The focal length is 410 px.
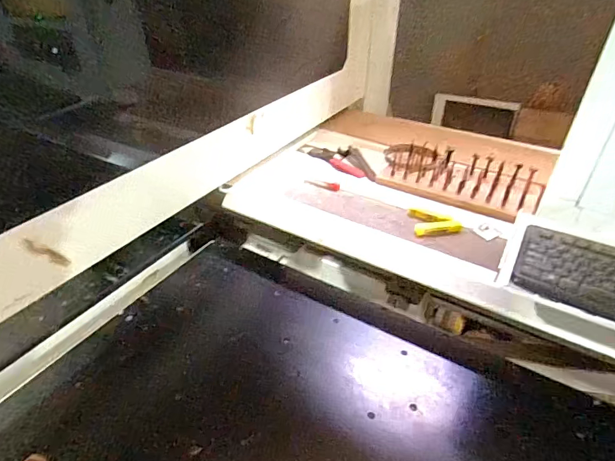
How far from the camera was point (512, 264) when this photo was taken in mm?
616

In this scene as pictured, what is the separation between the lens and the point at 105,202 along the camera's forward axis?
69.6 cm

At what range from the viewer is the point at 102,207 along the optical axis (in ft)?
2.28

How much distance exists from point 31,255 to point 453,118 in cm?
234.4

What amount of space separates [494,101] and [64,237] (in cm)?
226.0

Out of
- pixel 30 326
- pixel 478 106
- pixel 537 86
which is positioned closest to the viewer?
pixel 30 326

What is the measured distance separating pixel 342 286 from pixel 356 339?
0.50 metres

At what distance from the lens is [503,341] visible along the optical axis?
1.50 metres

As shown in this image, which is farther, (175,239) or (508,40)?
(508,40)

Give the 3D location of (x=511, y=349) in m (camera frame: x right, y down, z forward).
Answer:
(0.718, 0.420, 1.460)

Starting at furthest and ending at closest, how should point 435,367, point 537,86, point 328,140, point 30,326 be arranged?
point 537,86
point 328,140
point 30,326
point 435,367

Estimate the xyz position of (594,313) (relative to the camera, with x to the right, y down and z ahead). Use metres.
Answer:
(0.377, 0.109, 0.546)

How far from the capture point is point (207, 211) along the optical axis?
106.6 cm

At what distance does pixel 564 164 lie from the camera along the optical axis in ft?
2.36

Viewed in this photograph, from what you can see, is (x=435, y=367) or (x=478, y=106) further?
(x=478, y=106)

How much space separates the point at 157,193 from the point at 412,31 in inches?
86.55

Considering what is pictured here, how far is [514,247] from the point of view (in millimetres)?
650

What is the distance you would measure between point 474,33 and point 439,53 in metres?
0.23

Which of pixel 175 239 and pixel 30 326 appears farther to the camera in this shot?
pixel 175 239

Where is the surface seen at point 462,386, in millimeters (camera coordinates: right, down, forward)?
(256, 259, 686)

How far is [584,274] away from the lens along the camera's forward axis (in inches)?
22.94

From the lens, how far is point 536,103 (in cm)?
209.2

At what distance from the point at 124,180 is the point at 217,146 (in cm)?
22.4
